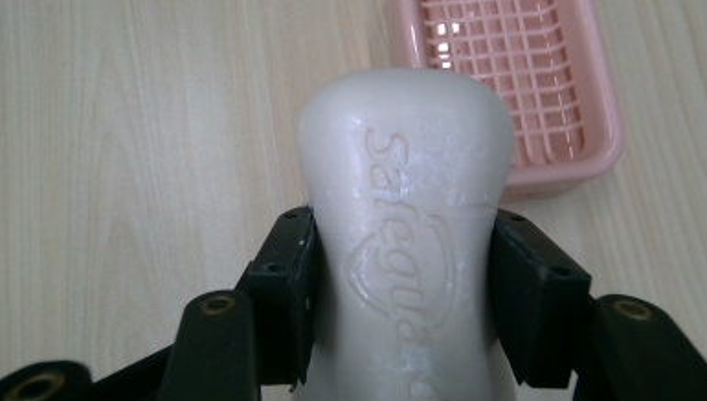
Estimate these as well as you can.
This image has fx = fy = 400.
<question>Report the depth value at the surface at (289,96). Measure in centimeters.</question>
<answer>~19.9 cm</answer>
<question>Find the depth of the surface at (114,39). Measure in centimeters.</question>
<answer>~20.3 cm</answer>
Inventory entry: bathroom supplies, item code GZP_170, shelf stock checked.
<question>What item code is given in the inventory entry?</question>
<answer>The item code is GZP_170.</answer>
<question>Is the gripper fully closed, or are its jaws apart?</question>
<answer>Jaws apart, around an object</answer>
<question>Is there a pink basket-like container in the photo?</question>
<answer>Yes, there is.</answer>
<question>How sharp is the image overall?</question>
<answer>The image is a bit soft and grainy, but the main shapes are easy to make out.</answer>
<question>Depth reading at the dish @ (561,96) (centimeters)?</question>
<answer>~18.0 cm</answer>
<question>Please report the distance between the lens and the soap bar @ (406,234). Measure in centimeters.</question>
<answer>~7.1 cm</answer>
